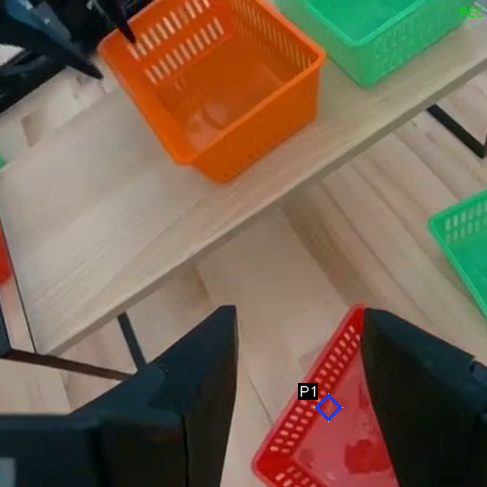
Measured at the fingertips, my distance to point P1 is twelve inches.
